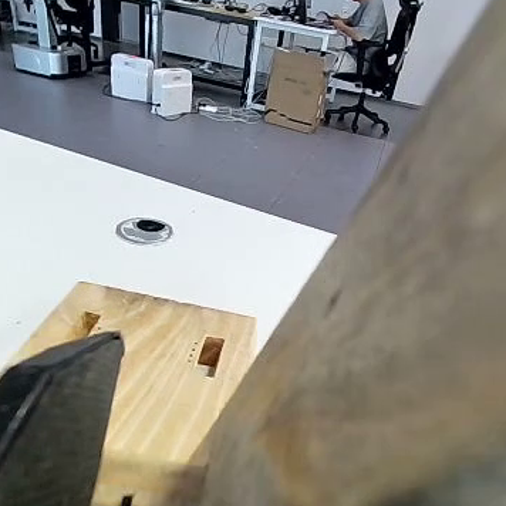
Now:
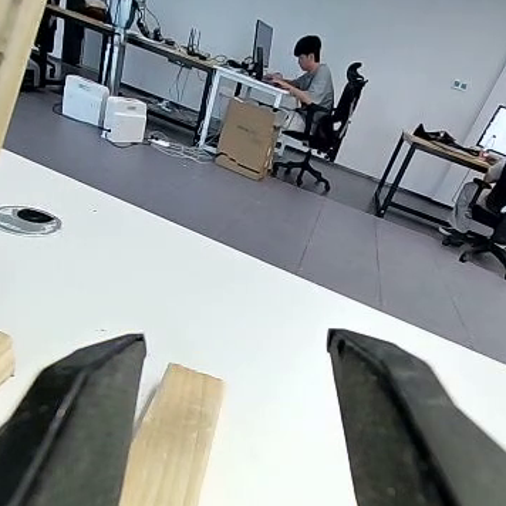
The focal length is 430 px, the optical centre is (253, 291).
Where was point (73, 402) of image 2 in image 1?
on the gripper
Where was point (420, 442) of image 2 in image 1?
on the gripper
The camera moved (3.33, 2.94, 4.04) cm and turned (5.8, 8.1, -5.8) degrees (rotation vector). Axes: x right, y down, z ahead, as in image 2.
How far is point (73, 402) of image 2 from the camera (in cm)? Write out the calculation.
Same point in image 1: it moves with the camera, so can't triangulate
Estimated depth ≈ 6.8 cm
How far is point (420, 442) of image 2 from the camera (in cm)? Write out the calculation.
Same point in image 1: it moves with the camera, so can't triangulate
Estimated depth ≈ 6.0 cm
